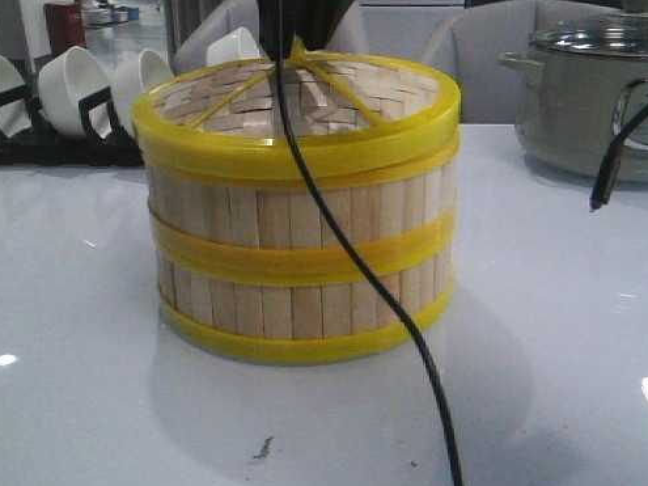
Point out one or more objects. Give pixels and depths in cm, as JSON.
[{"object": "woven bamboo steamer lid", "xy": [359, 118], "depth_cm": 37.3}, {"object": "black bowl rack", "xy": [20, 134], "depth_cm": 84.6}, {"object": "glass pot lid", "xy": [646, 25], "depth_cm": 69.8}, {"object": "grey electric cooking pot", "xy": [584, 80], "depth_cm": 65.9}]
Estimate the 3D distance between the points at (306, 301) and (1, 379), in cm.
19.3
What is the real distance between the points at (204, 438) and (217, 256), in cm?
10.4
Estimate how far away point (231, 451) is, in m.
0.335
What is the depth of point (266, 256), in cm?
37.3
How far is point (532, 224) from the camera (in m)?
0.612
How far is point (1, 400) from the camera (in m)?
0.375
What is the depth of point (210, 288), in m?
0.396
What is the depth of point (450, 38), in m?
1.090
